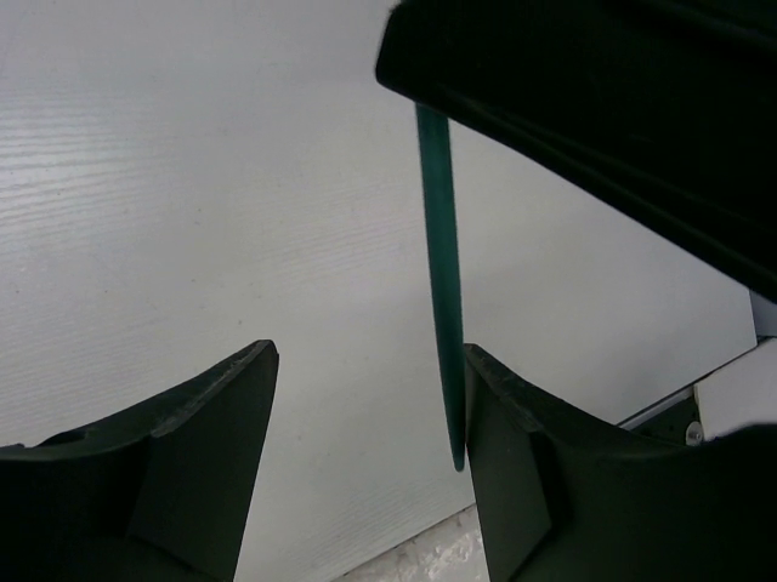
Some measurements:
Is the teal chopstick on the left or right of the gripper as seen in the photo? Reply in plain English.
The teal chopstick is positioned to the gripper's right.
